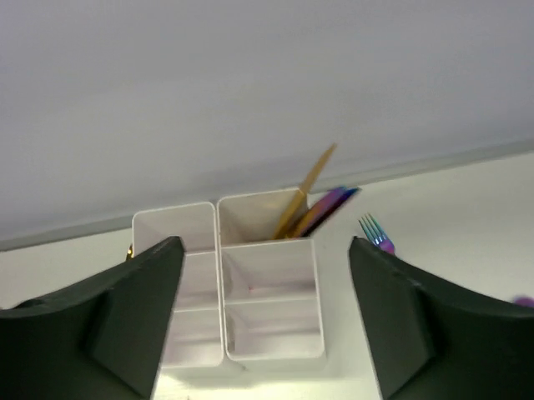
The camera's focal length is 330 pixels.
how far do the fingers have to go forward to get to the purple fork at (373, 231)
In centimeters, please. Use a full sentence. The axial distance from the jaws to the purple fork at (373, 231) is 16.9 centimeters.
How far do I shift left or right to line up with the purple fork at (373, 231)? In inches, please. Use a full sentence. The arm's lateral step to align the jaws with the purple fork at (373, 231) is 5.6 inches right.
